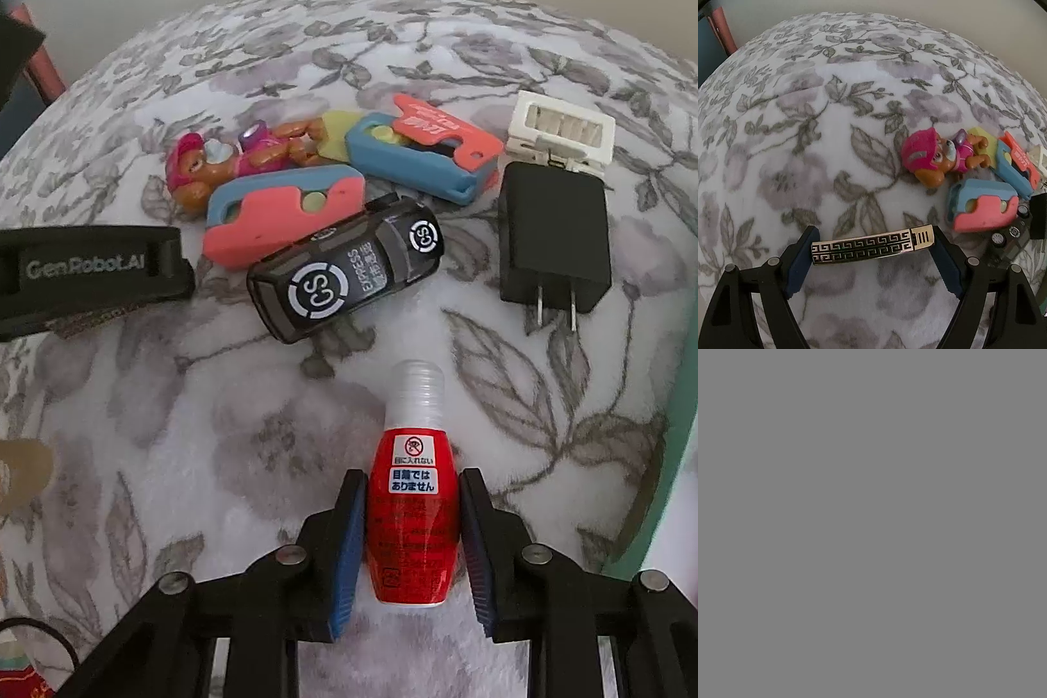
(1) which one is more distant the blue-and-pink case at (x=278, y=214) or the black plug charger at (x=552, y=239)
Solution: the blue-and-pink case
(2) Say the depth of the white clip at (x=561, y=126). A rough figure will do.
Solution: 14cm
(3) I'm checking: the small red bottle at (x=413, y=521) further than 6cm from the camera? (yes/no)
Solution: yes
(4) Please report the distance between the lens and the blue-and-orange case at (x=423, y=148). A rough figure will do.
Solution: 16cm
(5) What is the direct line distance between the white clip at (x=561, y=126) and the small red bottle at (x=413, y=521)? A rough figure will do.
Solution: 18cm
